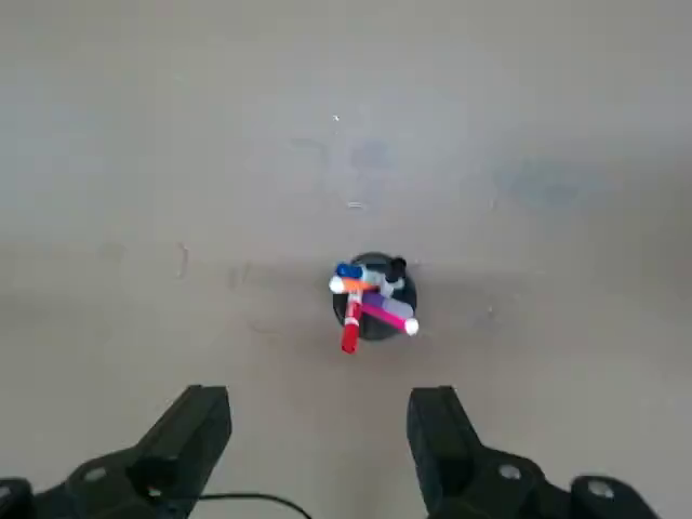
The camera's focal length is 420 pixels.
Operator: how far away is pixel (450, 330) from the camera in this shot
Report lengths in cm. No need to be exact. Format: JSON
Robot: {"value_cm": 55}
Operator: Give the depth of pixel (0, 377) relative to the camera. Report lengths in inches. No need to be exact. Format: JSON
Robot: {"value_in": 23}
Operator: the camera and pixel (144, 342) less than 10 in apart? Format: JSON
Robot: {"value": false}
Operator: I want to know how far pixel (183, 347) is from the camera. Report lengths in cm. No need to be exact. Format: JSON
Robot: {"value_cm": 57}
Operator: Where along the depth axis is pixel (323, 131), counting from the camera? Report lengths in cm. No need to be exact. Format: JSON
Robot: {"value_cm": 52}
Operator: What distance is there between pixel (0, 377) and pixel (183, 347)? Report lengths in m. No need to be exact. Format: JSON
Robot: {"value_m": 0.27}
